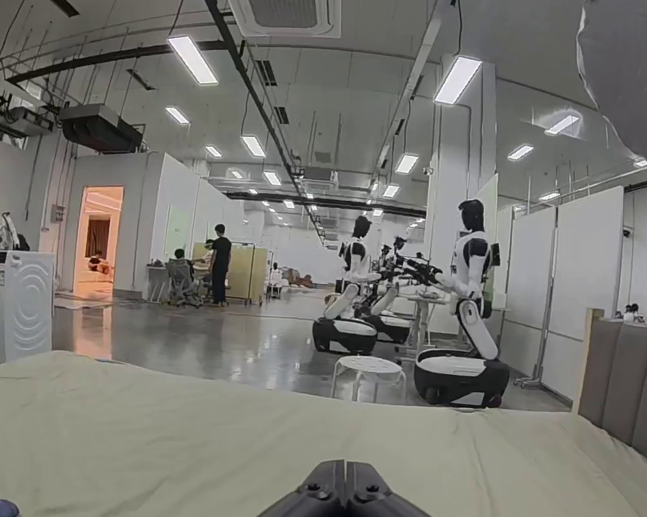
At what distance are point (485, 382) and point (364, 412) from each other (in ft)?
5.788

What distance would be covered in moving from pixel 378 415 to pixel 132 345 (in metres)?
3.410

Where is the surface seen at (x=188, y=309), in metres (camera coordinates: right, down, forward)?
(-2.507, 0.896, 6.552)

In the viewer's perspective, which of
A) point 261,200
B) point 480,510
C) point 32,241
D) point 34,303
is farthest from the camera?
point 261,200

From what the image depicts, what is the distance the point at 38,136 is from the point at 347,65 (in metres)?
6.640

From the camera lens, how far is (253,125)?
8371mm

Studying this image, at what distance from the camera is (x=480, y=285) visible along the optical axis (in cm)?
248.0

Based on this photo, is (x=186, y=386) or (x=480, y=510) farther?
(x=186, y=386)

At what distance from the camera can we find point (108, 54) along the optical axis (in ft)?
14.005

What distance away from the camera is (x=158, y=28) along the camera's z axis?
18.105 feet

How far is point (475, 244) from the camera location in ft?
8.147

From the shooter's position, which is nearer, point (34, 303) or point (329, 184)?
point (34, 303)

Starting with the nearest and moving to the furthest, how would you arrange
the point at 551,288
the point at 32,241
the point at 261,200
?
the point at 551,288 < the point at 32,241 < the point at 261,200

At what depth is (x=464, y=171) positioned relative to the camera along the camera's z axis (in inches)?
243.17

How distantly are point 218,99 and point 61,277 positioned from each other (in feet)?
17.563

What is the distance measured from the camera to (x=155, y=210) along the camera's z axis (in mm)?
7088

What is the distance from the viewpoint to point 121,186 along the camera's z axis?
7095mm

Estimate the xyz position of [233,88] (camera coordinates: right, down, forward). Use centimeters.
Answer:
(-201.6, -385.3, 767.6)

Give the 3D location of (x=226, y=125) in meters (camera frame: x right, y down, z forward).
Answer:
(-2.359, -3.291, 8.600)

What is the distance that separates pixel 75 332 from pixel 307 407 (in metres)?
4.025

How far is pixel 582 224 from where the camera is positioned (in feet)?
8.774

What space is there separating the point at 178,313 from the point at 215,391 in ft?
18.254

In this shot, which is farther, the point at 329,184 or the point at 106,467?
the point at 329,184
